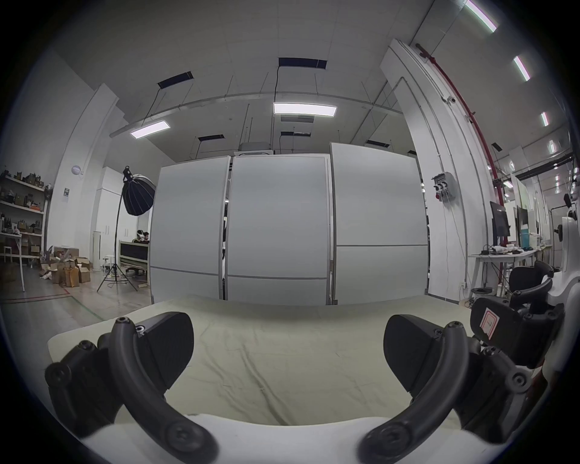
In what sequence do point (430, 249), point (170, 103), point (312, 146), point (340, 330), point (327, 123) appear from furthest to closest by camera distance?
point (312, 146)
point (327, 123)
point (170, 103)
point (430, 249)
point (340, 330)

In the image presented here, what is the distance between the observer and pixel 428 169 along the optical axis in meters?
2.099

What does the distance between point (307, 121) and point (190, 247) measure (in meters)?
6.212

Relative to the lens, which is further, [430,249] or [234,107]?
[234,107]

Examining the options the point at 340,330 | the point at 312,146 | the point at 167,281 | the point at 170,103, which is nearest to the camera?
the point at 340,330

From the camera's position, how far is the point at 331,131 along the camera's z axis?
6120 mm

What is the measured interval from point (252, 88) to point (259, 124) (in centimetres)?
188.3

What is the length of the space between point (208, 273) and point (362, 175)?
1.856m

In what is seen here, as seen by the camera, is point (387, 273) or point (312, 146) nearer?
point (387, 273)

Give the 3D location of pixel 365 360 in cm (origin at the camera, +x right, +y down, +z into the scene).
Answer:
(26.7, 45.1, 45.8)

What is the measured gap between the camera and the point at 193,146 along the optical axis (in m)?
6.680

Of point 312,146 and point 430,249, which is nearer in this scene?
point 430,249

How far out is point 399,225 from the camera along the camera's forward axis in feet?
5.213

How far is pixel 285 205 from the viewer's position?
1606 millimetres

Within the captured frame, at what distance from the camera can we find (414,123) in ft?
7.223

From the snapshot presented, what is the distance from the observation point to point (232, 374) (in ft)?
1.277

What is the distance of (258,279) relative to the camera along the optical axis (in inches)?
60.27

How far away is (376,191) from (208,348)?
187.1cm

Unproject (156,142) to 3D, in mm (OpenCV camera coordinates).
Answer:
(-6187, -4186, 5608)

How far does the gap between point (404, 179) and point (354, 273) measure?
123.9cm

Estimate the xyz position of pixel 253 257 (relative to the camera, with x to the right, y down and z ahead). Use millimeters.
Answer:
(-340, 229, 1553)

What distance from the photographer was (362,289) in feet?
4.970

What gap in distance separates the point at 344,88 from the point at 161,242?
5757 millimetres
